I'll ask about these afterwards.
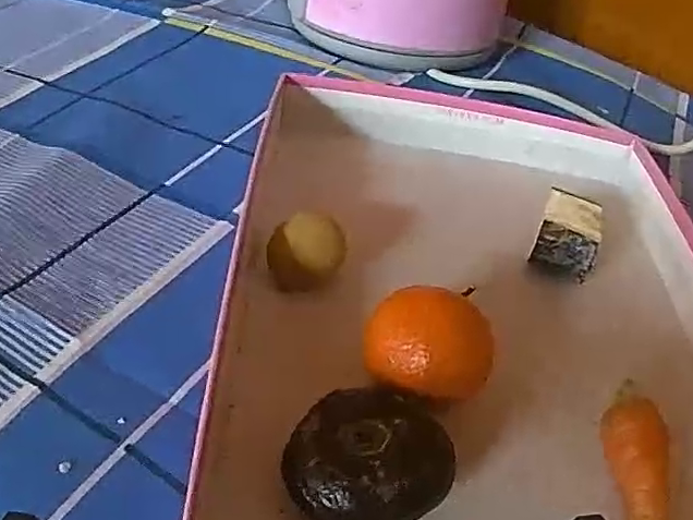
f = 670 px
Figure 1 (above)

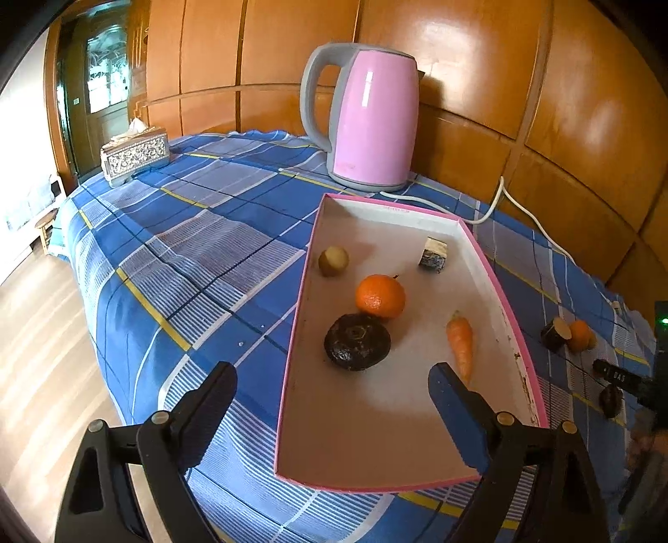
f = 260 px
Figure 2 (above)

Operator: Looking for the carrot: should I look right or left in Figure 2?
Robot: right
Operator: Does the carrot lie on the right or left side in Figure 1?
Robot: right
